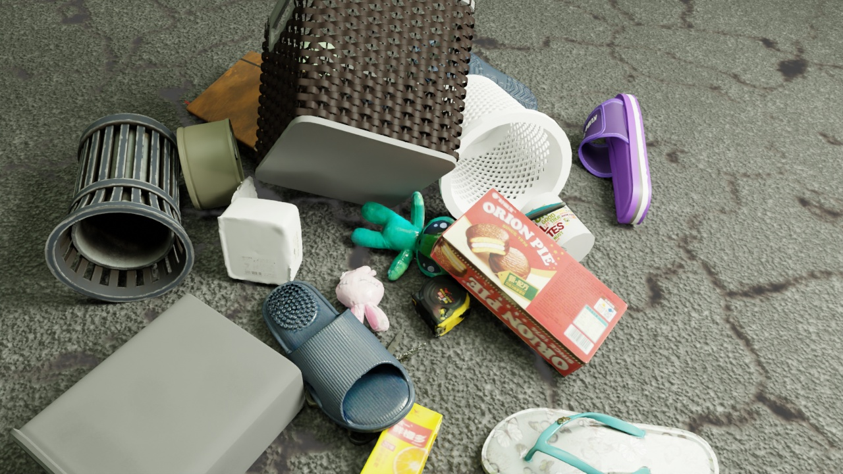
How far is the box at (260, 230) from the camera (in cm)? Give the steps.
Edge pixels: (248, 176), (248, 281)
True span across the view ≈ 14.7 cm
Span in the image = 281 − 176 = 105 px
Focal length ≈ 600 px
Depth = focal length × true span ÷ span in the image = 600 × 14.7 ÷ 105 = 84.0 cm
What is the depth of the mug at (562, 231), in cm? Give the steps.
Edge pixels: (533, 198), (590, 250)
True span across the view ≈ 11.4 cm
Span in the image = √((590 − 533)² + (250 − 198)²) = 77 px
Depth = focal length × true span ÷ span in the image = 600 × 11.4 ÷ 77 = 88.8 cm
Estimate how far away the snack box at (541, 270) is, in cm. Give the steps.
Edge pixels: (458, 218), (601, 344)
True span across the view ≈ 24.7 cm
Span in the image = √((601 − 458)² + (344 − 218)²) = 191 px
Depth = focal length × true span ÷ span in the image = 600 × 24.7 ÷ 191 = 77.6 cm
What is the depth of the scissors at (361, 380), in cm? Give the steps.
Edge pixels: (317, 332), (394, 425)
True span across the view ≈ 14.7 cm
Span in the image = √((394 − 317)² + (425 − 332)²) = 121 px
Depth = focal length × true span ÷ span in the image = 600 × 14.7 ÷ 121 = 72.9 cm
